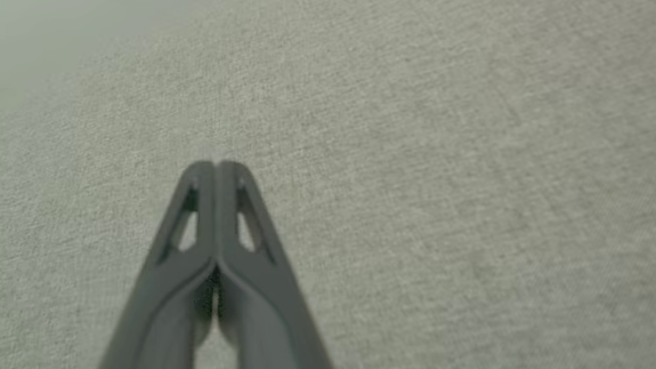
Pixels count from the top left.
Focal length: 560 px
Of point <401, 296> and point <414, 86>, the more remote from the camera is point <414, 86>.
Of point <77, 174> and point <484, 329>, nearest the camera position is point <484, 329>.
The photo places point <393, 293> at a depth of seven inches.
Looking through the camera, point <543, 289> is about six inches away.
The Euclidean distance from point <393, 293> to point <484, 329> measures one inch.
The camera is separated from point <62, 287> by eight inches.
